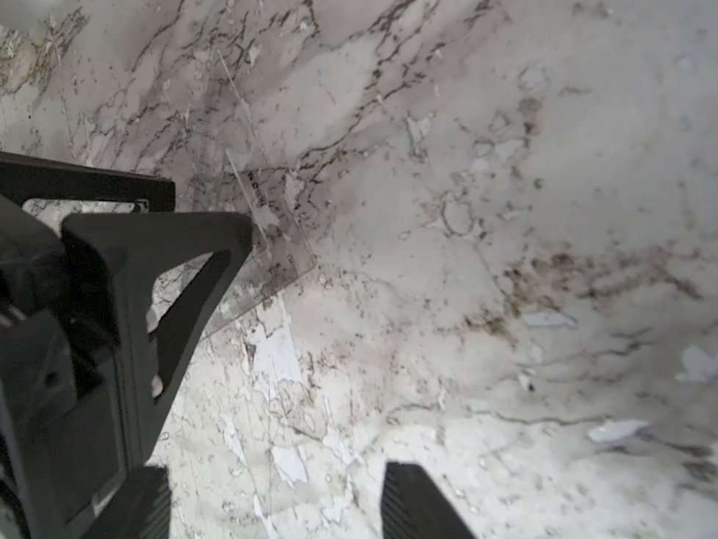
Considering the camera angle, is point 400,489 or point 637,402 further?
point 637,402

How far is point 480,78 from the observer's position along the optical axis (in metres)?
0.13

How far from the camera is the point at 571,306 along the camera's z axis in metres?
0.13

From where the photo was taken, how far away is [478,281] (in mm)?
139

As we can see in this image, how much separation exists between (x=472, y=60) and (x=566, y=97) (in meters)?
0.02

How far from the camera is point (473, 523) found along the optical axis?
14.9 centimetres

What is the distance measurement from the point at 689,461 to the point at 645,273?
1.47 inches

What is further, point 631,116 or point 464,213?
point 464,213

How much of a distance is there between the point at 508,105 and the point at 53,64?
0.771 ft

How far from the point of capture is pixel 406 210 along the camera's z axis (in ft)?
0.48

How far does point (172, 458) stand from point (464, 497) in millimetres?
129

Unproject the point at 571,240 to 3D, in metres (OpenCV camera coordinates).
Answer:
(0.048, -0.007, 0.127)

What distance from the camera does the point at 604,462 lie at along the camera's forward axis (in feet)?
0.43

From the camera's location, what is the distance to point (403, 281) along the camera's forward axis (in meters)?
0.15

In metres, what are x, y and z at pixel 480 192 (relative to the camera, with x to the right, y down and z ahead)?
(0.030, -0.019, 0.135)

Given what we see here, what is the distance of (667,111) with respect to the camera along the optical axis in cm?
11.5

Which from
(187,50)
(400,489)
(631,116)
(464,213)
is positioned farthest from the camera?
(187,50)

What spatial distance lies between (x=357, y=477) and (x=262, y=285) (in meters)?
0.07

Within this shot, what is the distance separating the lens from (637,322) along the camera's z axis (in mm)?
123

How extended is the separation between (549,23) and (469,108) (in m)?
0.03

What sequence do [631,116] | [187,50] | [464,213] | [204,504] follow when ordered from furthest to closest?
[204,504] → [187,50] → [464,213] → [631,116]

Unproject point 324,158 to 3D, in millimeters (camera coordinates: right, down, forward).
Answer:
(-12, -34, 156)

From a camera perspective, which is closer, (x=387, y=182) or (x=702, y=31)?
(x=702, y=31)
